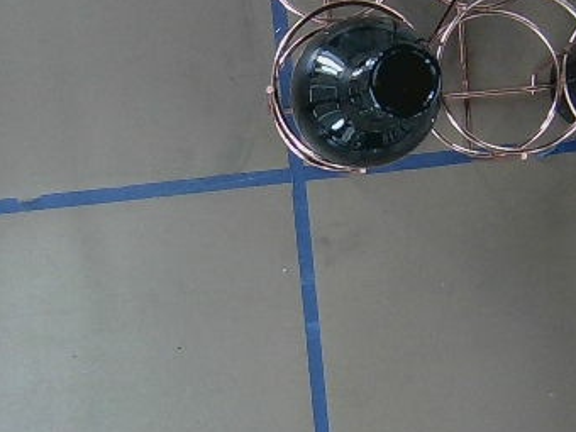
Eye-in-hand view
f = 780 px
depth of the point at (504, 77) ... 529mm.
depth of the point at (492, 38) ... 528mm.
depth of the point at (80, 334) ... 535mm.
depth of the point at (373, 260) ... 535mm.
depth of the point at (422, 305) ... 537mm.
